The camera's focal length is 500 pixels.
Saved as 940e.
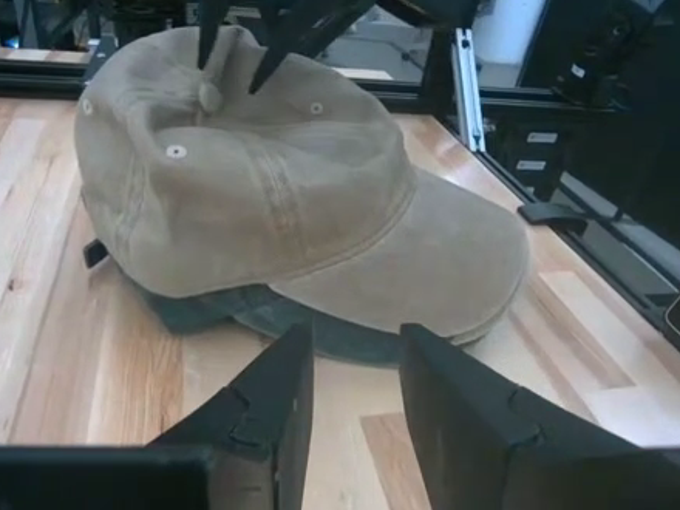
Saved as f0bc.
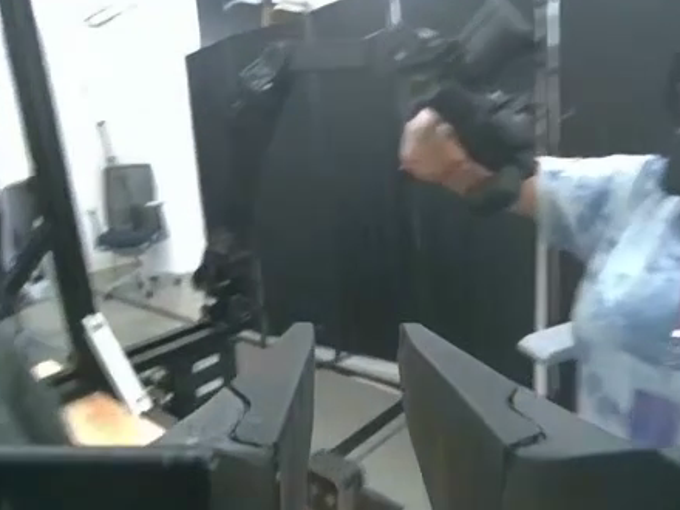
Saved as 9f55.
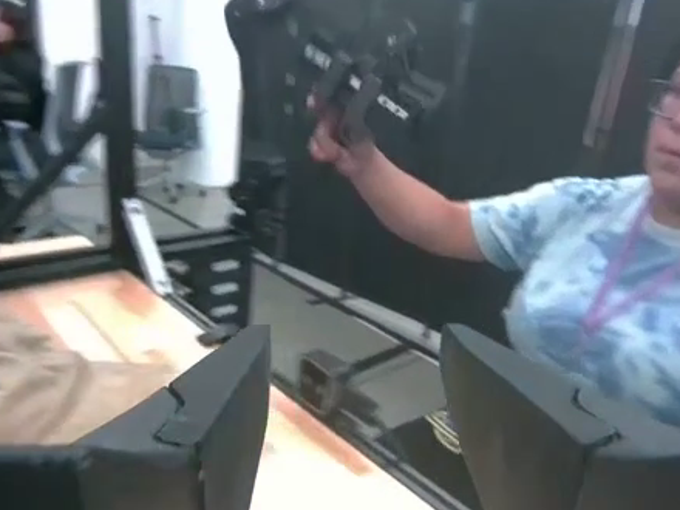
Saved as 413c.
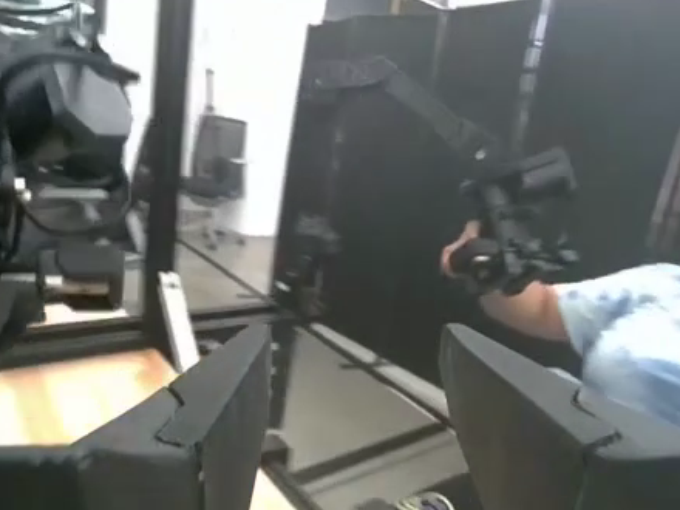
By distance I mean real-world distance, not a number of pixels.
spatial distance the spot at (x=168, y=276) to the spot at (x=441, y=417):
185.1 centimetres.
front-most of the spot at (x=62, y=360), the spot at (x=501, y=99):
The spot at (x=62, y=360).
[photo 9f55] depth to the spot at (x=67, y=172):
64.4 centimetres.
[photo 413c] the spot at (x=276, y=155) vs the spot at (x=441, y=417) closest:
The spot at (x=441, y=417).
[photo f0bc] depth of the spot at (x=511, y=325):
208.0 centimetres.
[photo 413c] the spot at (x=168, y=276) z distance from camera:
65.0 centimetres.
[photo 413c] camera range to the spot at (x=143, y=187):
60.4 centimetres.
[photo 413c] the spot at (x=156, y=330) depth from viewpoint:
66.0 centimetres.
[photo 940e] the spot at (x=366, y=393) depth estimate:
27.2 centimetres.
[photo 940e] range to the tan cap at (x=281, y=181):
23.4 centimetres.
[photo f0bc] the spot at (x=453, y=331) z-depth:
225.0 centimetres.
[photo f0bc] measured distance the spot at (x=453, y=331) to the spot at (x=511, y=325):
26.3 centimetres.
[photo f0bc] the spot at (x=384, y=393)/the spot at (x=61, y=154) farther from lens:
The spot at (x=384, y=393).
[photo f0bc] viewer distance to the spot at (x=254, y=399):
6.9 centimetres.
